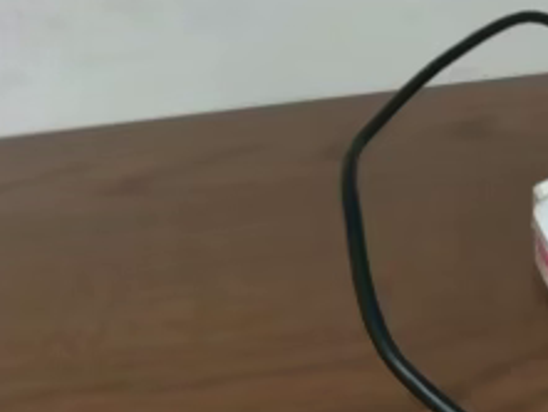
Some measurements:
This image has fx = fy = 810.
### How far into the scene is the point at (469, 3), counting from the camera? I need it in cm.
57.7 centimetres

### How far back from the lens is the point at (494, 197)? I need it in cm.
44.2 centimetres

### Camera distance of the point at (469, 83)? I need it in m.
0.585 metres

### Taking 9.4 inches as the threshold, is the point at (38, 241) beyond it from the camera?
yes

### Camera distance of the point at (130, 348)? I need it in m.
0.387 metres

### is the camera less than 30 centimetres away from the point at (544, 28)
no

